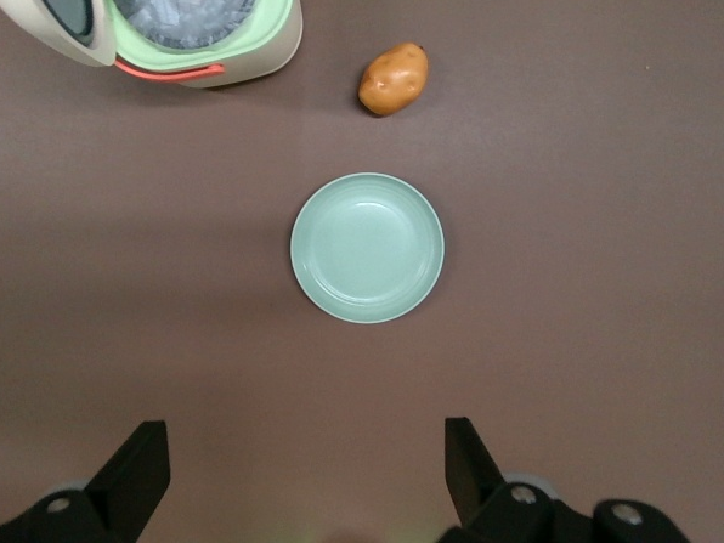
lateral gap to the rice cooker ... left: 0.17 m
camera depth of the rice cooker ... 0.42 m
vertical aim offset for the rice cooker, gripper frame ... up: 0.23 m
